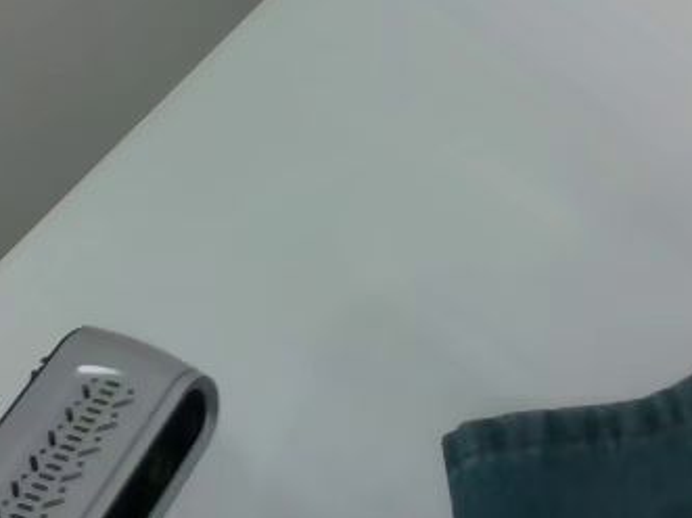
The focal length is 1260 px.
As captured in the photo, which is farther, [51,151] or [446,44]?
[51,151]

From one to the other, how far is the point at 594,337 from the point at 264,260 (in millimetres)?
201

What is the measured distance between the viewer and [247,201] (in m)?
0.712

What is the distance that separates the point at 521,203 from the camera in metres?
0.610

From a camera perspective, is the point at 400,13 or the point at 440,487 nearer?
the point at 440,487

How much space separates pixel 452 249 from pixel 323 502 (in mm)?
138

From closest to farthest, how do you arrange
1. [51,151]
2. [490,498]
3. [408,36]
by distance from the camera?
[490,498], [408,36], [51,151]

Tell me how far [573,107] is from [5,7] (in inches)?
23.56

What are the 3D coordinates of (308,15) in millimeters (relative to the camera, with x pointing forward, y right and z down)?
(795, -24, -154)

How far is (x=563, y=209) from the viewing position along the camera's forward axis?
59.5 cm

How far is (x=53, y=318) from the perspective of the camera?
28.85 inches

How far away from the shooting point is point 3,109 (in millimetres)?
1102

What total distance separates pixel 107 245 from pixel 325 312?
0.174 meters

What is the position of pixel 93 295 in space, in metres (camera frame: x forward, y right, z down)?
(0.725, -0.146, 0.021)

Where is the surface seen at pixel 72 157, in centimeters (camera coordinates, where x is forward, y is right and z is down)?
(117.1, -25.6, -9.5)

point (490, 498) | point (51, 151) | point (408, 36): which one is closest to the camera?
point (490, 498)

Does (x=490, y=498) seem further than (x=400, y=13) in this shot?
No

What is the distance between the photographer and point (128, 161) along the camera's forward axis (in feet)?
2.573

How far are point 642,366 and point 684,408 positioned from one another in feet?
0.075

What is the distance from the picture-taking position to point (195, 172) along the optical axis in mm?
750

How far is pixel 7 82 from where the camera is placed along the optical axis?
1.091 metres

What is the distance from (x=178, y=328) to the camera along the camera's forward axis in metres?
0.676

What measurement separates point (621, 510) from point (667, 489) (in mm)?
19
